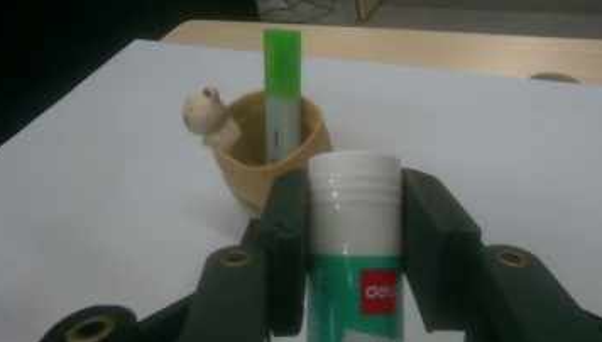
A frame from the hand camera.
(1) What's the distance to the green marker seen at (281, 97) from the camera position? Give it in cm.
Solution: It's roughly 21.1 cm from the lens.
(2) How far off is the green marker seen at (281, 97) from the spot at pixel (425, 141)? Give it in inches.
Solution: That's roughly 5.3 in.
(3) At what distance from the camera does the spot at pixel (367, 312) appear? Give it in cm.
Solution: The spot at pixel (367, 312) sits about 8.2 cm away.
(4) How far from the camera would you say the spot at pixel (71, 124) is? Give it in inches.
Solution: About 17.5 in.
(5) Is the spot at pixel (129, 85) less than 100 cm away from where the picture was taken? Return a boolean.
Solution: True
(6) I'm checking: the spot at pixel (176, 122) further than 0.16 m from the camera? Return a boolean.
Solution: True
